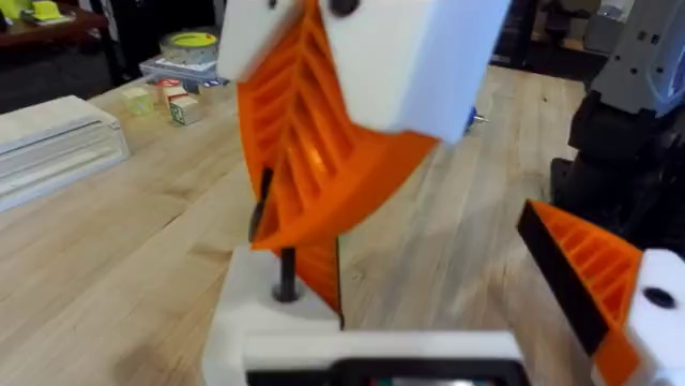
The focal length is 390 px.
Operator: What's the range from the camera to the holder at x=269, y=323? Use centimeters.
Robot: Around 11.8 cm.
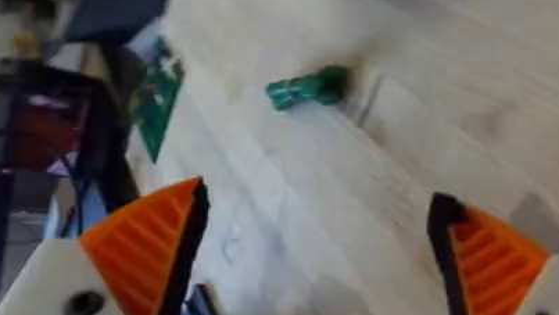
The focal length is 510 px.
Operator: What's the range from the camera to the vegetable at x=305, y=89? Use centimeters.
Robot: Around 42.7 cm.
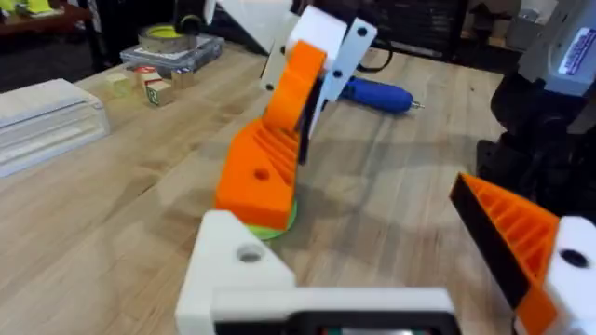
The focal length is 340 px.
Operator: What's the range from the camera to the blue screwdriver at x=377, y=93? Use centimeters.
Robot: Around 60.8 cm.
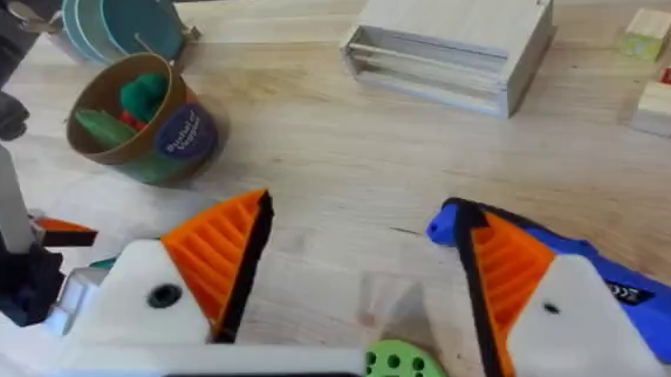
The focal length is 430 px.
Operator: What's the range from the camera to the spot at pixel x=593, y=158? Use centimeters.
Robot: Around 35.8 cm.
